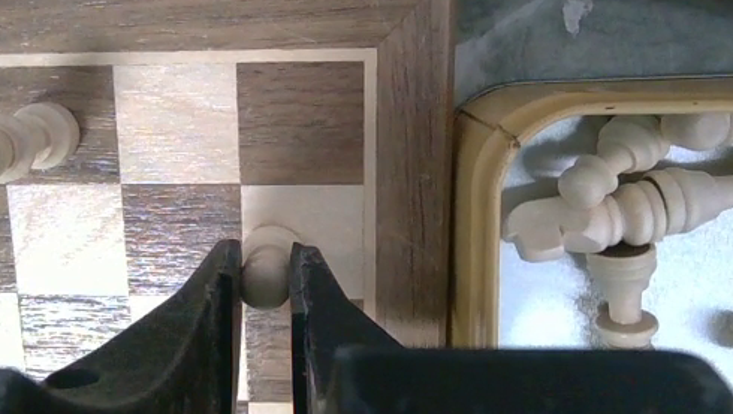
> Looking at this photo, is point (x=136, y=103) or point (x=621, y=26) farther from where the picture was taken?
point (x=621, y=26)
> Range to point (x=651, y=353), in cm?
3.8 cm
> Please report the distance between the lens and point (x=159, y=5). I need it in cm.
14.9 cm
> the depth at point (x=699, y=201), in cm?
17.1 cm
